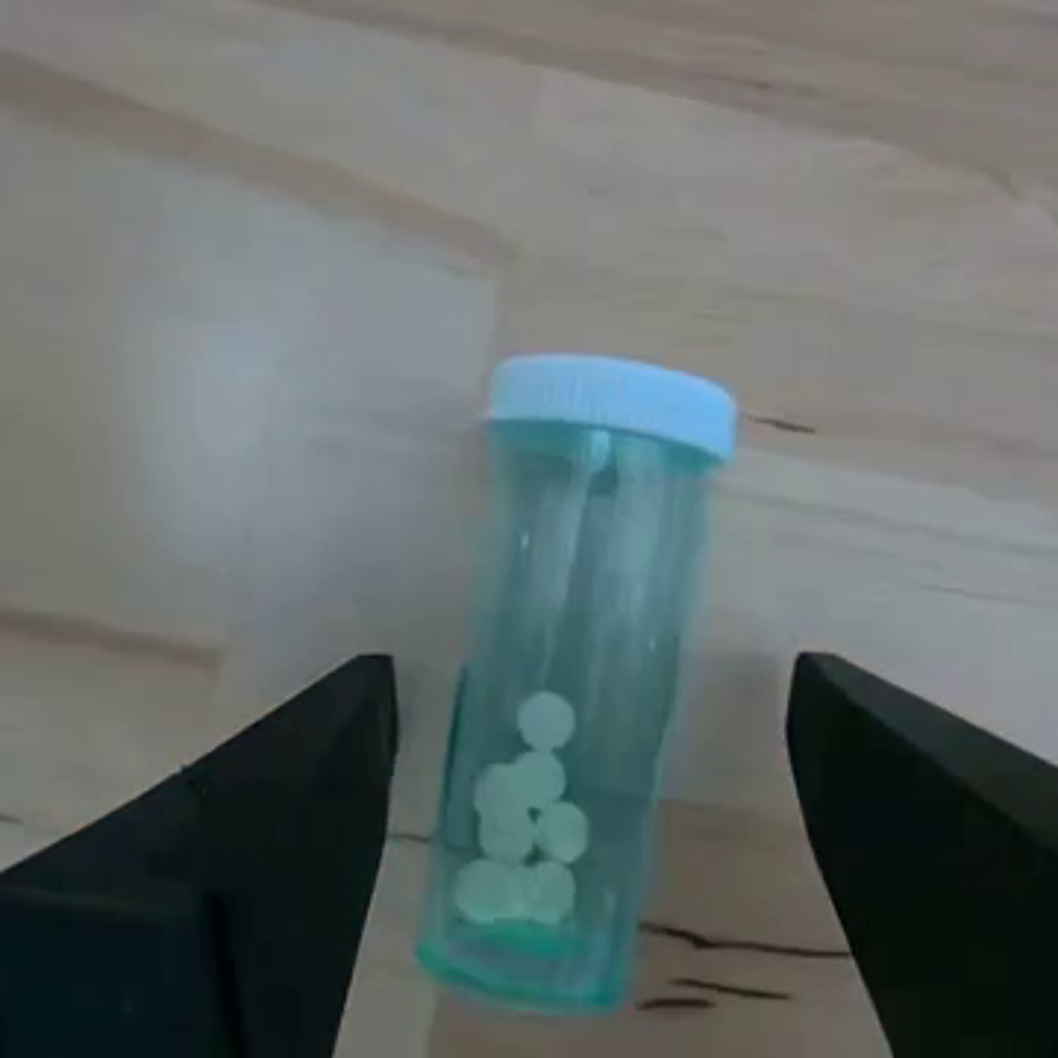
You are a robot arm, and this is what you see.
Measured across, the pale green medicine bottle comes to 2.6 centimeters.
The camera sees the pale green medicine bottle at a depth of 9.8 centimeters.
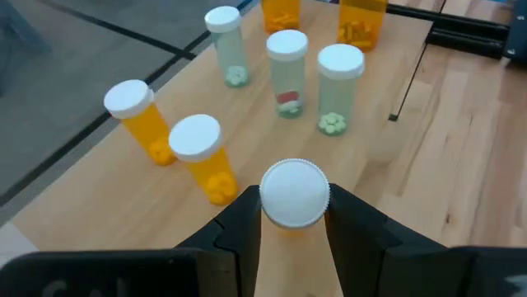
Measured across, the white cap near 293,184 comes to 2.6 centimeters.
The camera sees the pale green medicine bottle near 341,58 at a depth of 15.9 centimeters.
